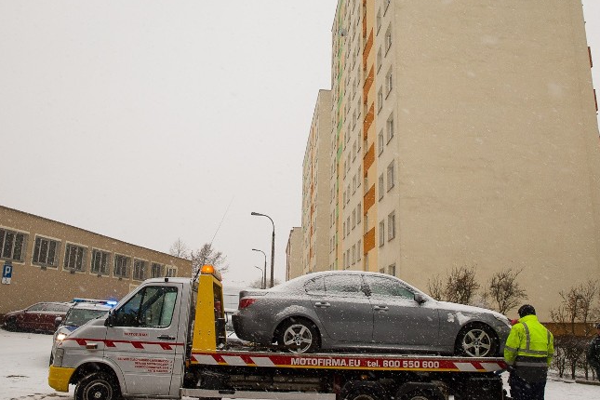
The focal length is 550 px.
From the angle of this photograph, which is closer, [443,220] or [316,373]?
[316,373]

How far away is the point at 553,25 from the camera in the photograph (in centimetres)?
2830

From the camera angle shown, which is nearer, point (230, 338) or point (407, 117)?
point (230, 338)

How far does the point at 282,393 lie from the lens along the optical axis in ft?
27.9

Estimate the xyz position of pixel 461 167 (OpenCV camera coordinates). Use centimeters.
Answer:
(775, -154, 2622)

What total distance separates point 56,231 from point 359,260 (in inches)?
742

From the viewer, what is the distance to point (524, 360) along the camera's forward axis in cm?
788

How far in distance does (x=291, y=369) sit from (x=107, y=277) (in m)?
34.8

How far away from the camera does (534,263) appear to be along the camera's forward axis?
2520cm

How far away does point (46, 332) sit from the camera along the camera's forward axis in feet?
87.9

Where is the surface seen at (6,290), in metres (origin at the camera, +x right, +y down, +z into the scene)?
(-15.38, 4.73, 29.54)

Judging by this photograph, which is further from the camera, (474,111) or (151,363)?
(474,111)

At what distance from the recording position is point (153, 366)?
8.72m

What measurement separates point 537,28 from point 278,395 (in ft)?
86.1

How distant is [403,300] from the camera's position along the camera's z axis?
8.88 meters

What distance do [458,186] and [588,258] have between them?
6871mm

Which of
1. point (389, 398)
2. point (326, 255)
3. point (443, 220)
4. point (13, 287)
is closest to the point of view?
point (389, 398)

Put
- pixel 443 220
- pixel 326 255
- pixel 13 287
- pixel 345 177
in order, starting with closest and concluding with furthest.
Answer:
pixel 443 220 → pixel 13 287 → pixel 345 177 → pixel 326 255

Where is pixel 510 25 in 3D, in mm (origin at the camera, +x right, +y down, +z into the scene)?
(10886, -9025, 28034)

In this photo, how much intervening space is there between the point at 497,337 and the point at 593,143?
22.5 meters

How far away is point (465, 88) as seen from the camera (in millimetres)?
27060

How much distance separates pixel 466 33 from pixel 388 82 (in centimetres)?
465

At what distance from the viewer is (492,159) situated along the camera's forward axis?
86.5 feet
